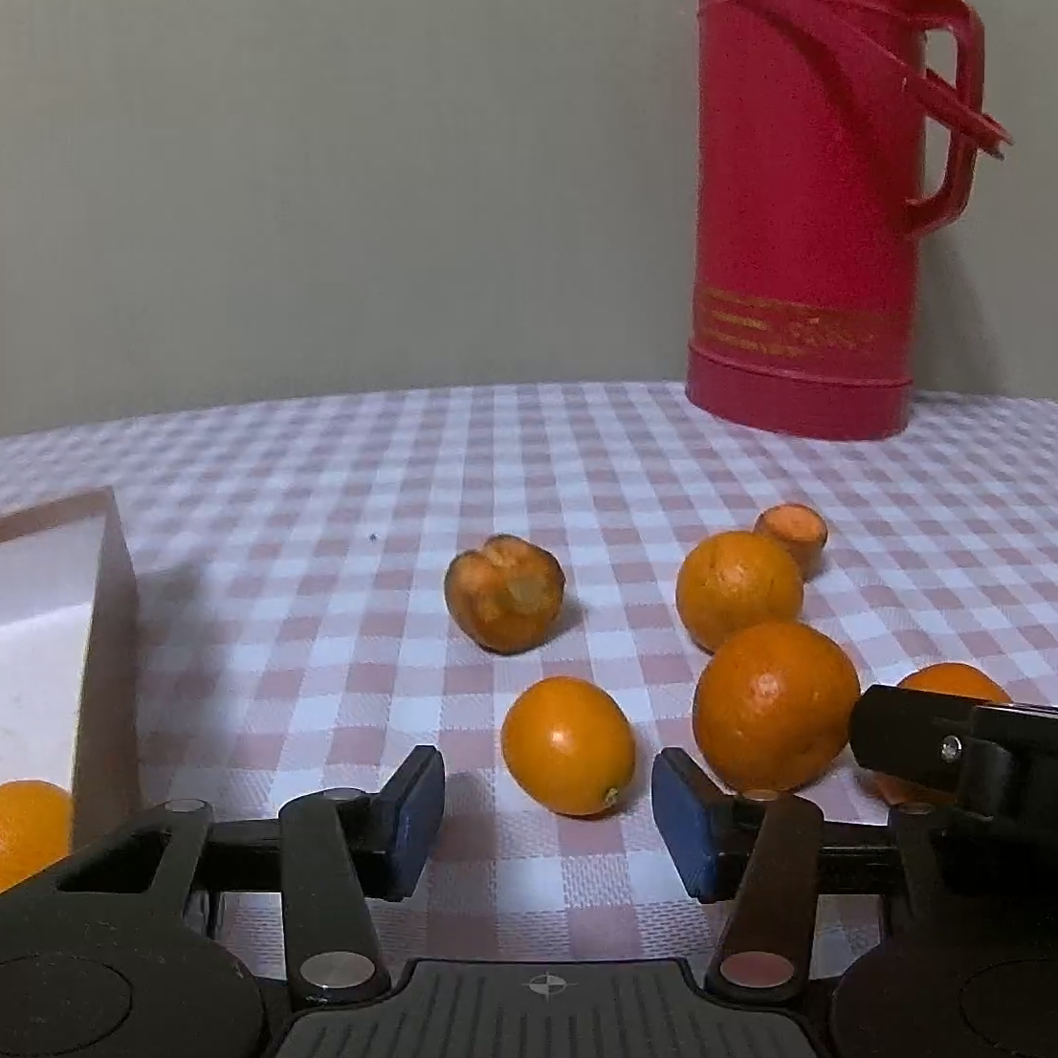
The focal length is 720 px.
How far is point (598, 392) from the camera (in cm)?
46.2
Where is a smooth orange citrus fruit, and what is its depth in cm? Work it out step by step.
Position in the image: (737, 580)
Endpoints: (677, 608), (794, 561)
Span in pixels = sqrt((794 - 677)^2 + (608 - 561)^2) = 126 px
Actual span: about 3.8 cm
Depth = focal length * actual span / span in pixels = 720 * 3.8 / 126 = 21.7 cm
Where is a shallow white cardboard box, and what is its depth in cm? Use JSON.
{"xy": [24, 606], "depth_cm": 22.5}
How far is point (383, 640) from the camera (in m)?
0.228
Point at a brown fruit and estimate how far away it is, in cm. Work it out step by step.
Position in the image: (502, 588)
Endpoints: (448, 566), (556, 620)
Span in pixels = sqrt((556 - 448)^2 + (620 - 566)^2) = 121 px
Actual span: about 3.7 cm
Depth = focal length * actual span / span in pixels = 720 * 3.7 / 121 = 22.0 cm
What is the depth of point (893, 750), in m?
0.136
